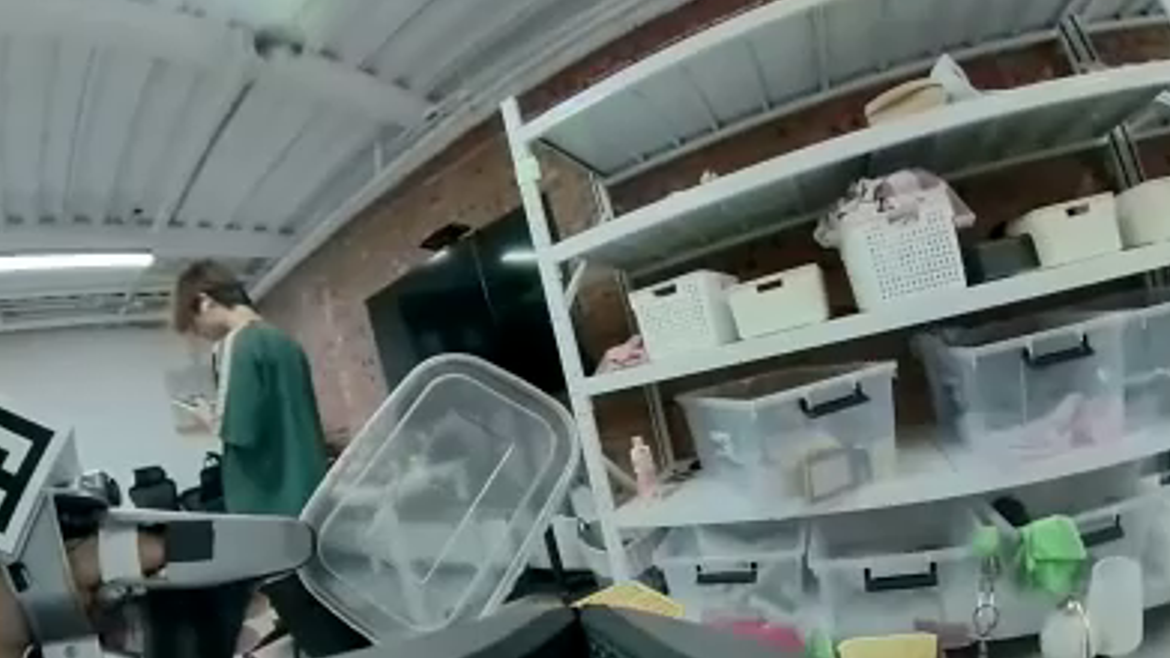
Operator: Tell me the width of the lid at (432, 509) in the real world. (Unit: centimetres) Leave out the unit.
Robot: 12.5
Operator: Find the depth of the lid at (432, 509). (Unit: centimetres) Leave out the unit.
Robot: 25.4
